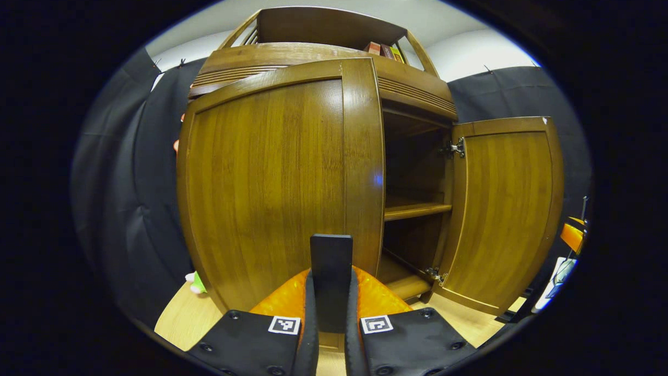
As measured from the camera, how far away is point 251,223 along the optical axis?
16.7 centimetres

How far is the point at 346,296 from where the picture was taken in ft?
0.294

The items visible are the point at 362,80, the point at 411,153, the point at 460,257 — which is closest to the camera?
the point at 362,80

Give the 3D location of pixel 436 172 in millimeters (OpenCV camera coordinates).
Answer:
(288, -50, 432)

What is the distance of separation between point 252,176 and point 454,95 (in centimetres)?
52.1

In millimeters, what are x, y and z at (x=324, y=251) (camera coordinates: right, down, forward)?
(-6, 50, 113)

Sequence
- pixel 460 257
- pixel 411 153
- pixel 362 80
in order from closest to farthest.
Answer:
pixel 362 80 < pixel 460 257 < pixel 411 153

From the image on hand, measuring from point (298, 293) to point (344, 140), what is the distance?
14.1 centimetres

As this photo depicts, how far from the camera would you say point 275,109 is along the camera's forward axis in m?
0.155

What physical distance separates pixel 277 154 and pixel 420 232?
53.2 cm

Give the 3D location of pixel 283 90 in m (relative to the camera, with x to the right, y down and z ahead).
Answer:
(-0.052, -0.116, 0.151)

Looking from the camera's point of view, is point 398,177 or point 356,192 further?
point 398,177

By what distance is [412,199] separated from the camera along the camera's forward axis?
0.547 metres

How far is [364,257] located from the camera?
149mm

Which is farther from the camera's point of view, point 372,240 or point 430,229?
point 430,229

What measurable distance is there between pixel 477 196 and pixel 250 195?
1.457 feet

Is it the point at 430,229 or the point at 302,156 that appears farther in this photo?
the point at 430,229

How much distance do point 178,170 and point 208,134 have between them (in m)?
0.081

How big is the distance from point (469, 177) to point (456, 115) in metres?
0.187

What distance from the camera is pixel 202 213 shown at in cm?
17.4

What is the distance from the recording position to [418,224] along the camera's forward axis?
52.6cm

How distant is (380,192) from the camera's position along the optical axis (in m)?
0.145

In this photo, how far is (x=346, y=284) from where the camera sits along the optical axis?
0.105 m
